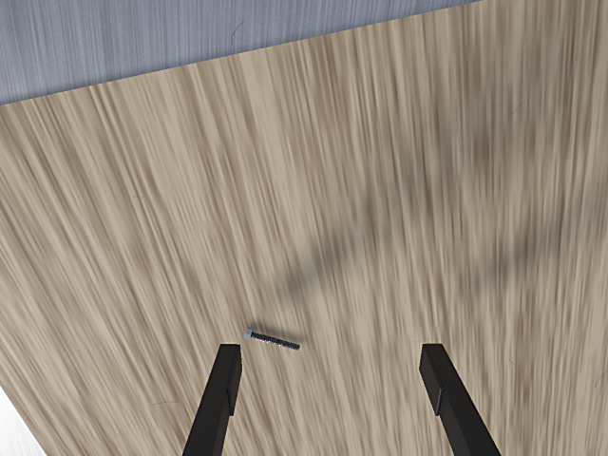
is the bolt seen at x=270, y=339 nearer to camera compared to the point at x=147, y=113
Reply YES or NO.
NO
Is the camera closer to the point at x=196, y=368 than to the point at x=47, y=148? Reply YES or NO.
NO
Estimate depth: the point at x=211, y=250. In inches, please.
6.6
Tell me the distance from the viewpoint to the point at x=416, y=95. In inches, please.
5.7
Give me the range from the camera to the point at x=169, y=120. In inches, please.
5.7
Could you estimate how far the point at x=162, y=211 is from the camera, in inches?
6.2
